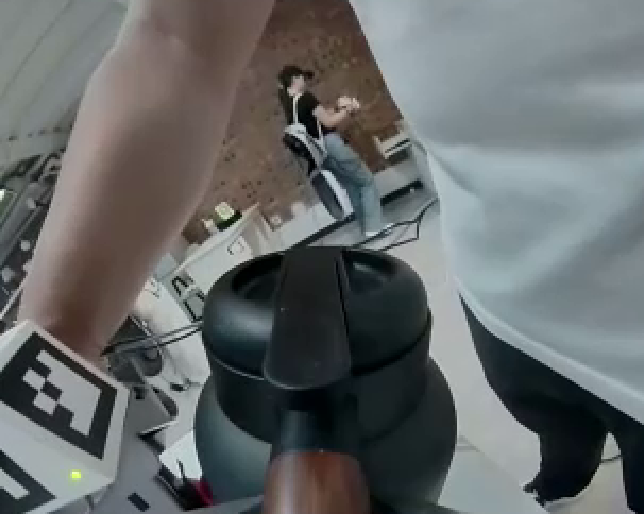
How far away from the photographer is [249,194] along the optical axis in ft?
12.409

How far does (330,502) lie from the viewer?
66mm

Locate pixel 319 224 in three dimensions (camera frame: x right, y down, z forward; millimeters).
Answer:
(-25, -401, 3944)

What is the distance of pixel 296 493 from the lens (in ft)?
0.222

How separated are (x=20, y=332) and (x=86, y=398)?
0.043 meters

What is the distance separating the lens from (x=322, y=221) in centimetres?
394.3

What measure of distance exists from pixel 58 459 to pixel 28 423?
1.7 cm

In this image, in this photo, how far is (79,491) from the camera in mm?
83

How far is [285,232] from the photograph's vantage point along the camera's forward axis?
12.979 ft

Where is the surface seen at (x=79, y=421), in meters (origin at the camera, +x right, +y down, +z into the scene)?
(-0.098, 0.061, 0.098)

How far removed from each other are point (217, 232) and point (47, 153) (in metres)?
2.293

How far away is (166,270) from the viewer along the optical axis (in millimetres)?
3363

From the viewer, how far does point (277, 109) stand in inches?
137.20

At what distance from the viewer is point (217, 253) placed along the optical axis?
2729 millimetres

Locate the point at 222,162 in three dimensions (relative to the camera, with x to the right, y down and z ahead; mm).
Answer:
(-1120, -1106, 3637)

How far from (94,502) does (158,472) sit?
36 mm
